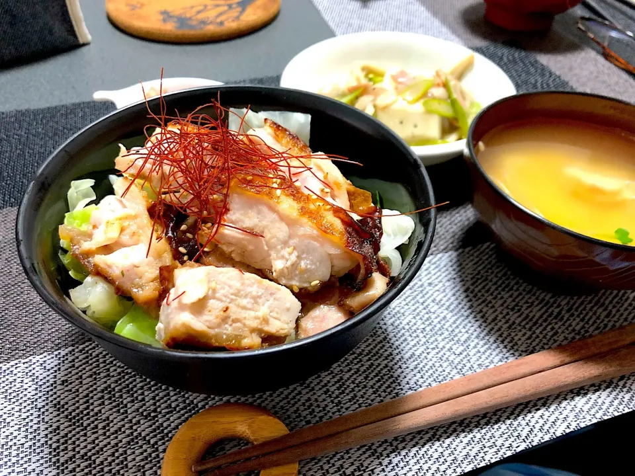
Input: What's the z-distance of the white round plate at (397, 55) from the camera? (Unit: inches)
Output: 17
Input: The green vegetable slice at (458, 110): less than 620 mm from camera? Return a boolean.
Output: true
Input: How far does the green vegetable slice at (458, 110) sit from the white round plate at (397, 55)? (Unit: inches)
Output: 3
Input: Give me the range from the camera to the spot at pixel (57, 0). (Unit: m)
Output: 0.41
